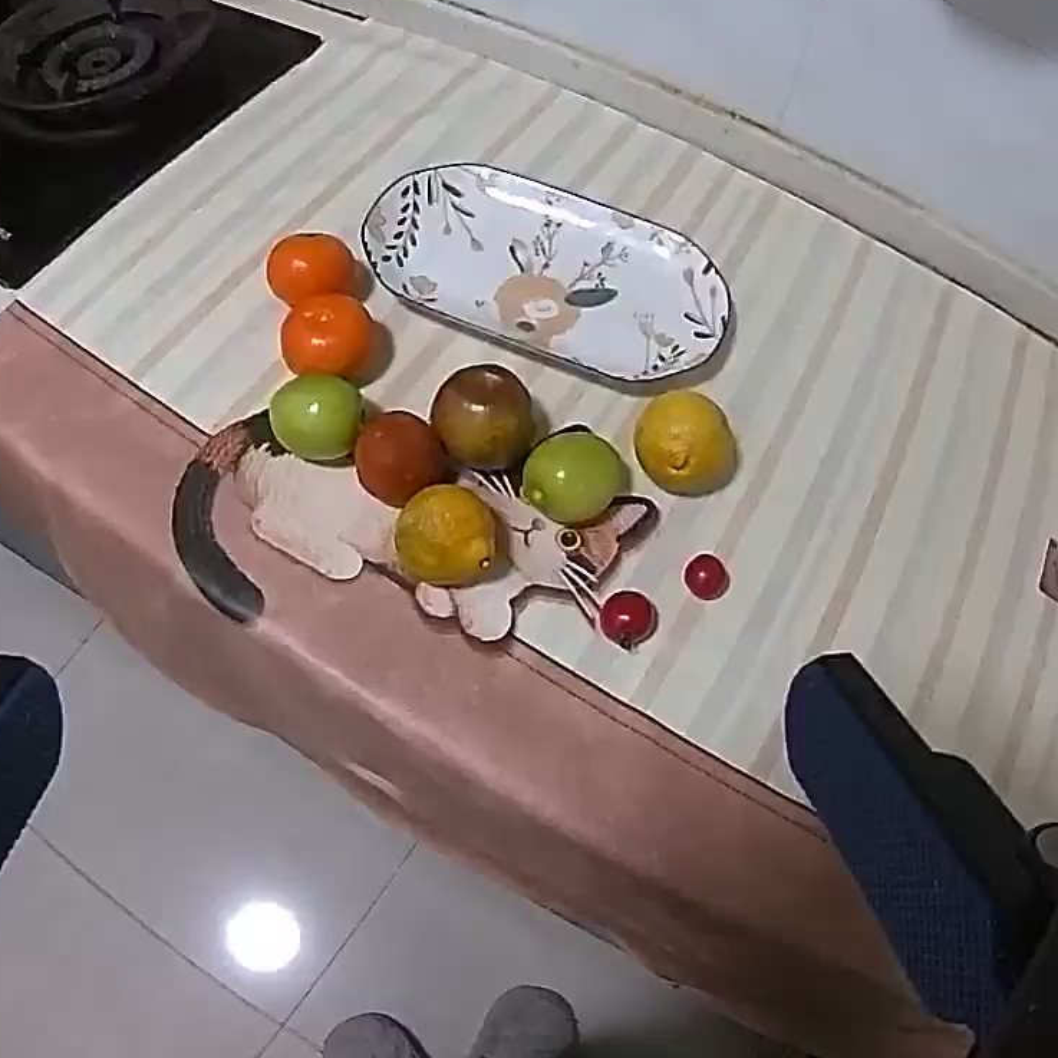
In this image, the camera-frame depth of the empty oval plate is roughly 65.3 cm.
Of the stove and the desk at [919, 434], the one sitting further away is the stove.
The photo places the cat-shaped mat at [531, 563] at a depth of 53.2 cm.
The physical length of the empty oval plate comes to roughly 28.6 cm.
